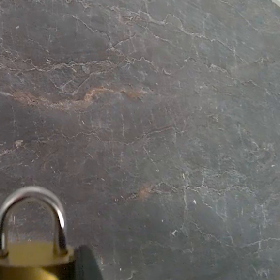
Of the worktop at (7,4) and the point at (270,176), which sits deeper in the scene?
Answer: point at (270,176)
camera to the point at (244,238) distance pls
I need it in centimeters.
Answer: 48.7
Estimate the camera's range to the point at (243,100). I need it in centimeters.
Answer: 53.4
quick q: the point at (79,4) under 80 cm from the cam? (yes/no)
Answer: yes
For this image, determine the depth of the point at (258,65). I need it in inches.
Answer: 22.8
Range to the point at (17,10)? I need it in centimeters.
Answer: 28.8
